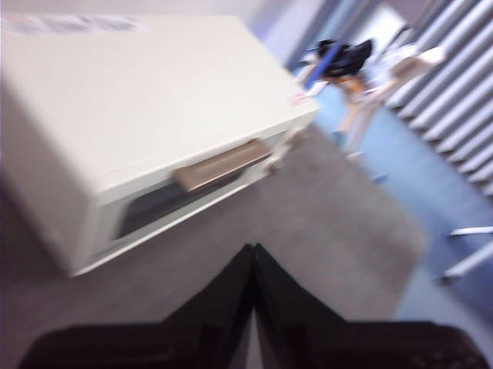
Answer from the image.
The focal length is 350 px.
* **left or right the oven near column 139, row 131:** Left.
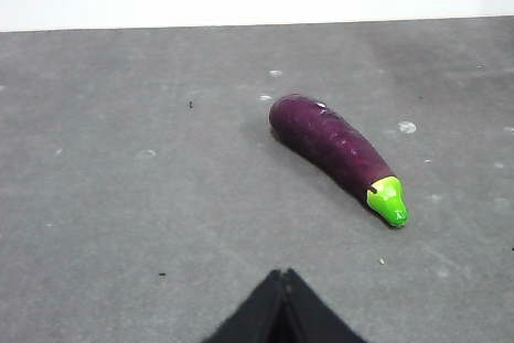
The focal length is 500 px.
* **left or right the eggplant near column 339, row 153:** Right.
